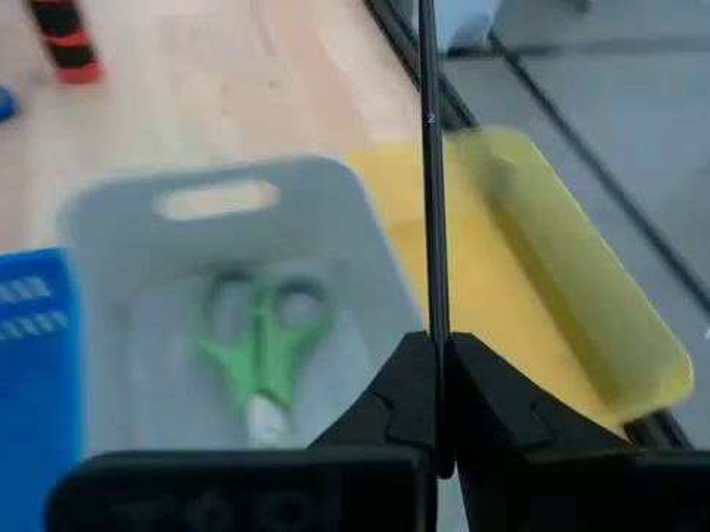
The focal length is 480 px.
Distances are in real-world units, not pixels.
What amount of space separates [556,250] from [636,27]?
9.056 feet

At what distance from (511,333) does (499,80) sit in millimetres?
1904

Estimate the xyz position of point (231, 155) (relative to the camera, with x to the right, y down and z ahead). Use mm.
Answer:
(-90, -81, 359)

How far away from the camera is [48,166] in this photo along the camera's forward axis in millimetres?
337

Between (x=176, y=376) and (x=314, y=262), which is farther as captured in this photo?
(x=314, y=262)

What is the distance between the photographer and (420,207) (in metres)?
0.329

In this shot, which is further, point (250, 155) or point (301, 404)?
point (250, 155)

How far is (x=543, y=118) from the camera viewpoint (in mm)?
1817

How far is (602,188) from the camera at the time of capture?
1.620 meters

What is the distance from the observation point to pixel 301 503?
36 millimetres

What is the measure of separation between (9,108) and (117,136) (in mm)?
74

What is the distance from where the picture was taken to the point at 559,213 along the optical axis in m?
0.280

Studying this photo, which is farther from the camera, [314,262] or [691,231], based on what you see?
[691,231]

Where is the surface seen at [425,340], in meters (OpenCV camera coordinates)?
(0.015, 0.016, 0.098)

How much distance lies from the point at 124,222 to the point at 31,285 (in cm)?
5.2

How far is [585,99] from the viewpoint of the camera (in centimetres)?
193.3

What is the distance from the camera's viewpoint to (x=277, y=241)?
28.6cm

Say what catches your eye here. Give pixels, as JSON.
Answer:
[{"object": "thin dark brush", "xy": [429, 163]}]
